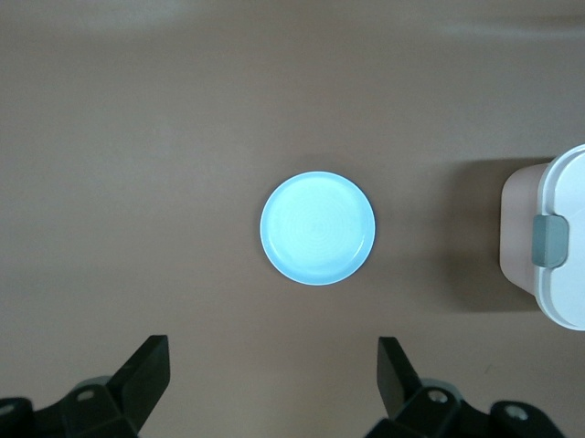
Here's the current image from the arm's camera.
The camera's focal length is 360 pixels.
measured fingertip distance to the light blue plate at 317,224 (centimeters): 42.8
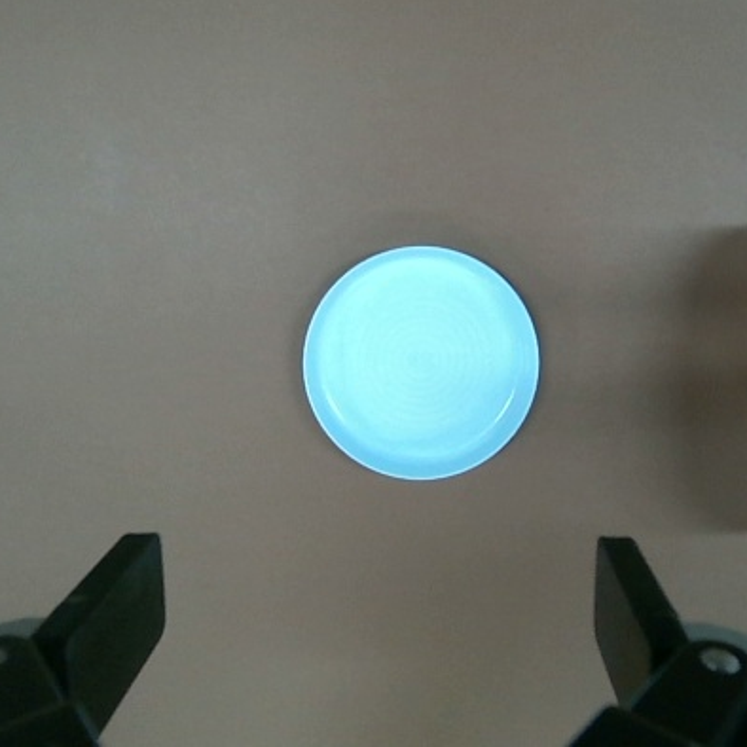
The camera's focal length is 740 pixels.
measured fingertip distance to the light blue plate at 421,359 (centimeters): 42.8
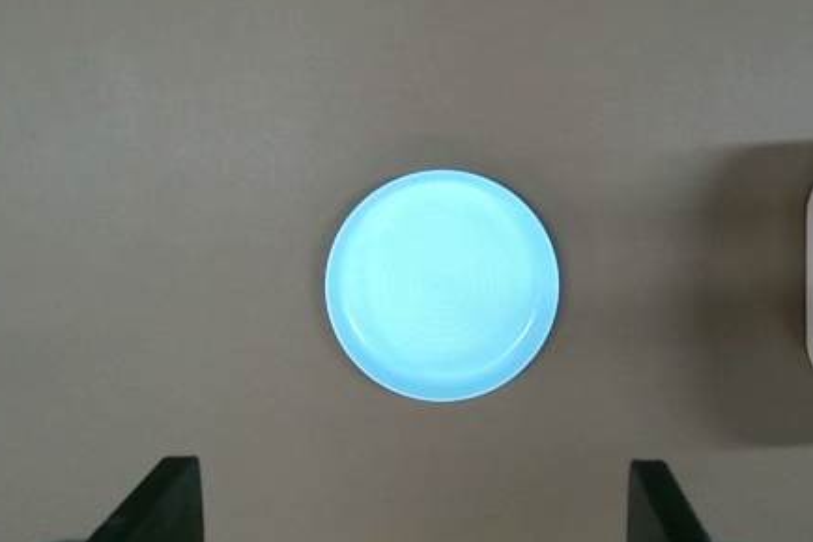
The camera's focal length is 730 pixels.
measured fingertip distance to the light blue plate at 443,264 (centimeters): 42.4
